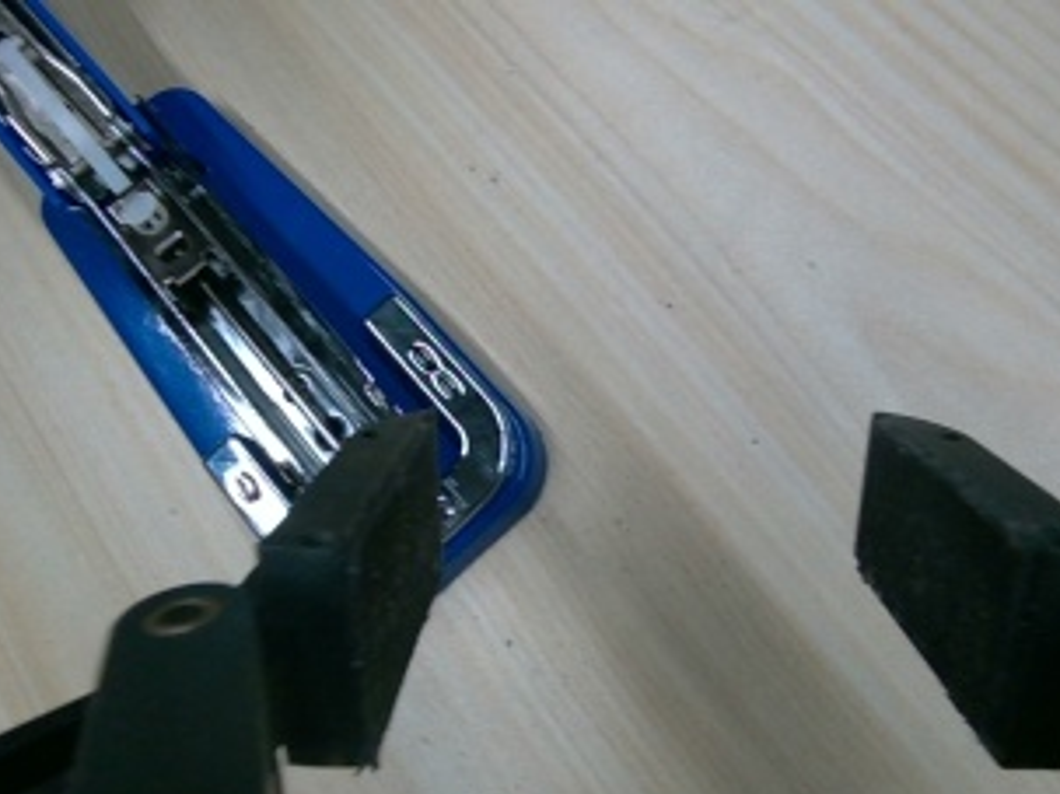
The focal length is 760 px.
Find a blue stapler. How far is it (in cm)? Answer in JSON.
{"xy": [281, 337], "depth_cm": 15.1}
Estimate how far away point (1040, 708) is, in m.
0.07
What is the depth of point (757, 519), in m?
0.16
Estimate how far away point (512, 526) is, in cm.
16.0
